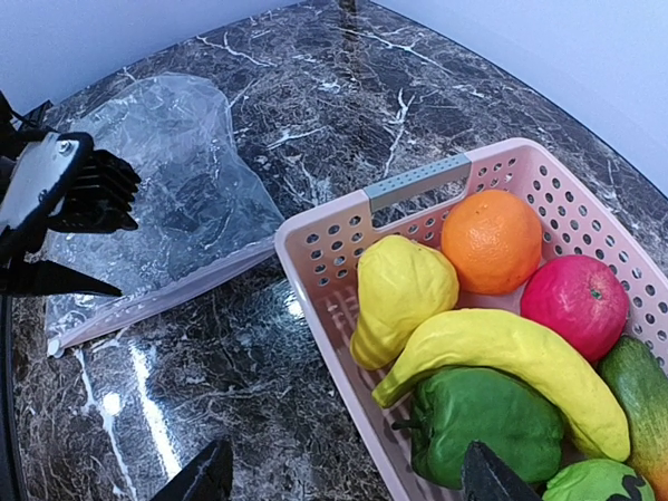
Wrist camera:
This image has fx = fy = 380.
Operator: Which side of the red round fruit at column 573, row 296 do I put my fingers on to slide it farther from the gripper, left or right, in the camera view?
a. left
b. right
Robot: a
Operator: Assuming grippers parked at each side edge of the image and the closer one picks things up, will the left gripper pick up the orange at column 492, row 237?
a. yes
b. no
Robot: b
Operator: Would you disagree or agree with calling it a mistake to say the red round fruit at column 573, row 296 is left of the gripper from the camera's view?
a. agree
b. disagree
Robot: a
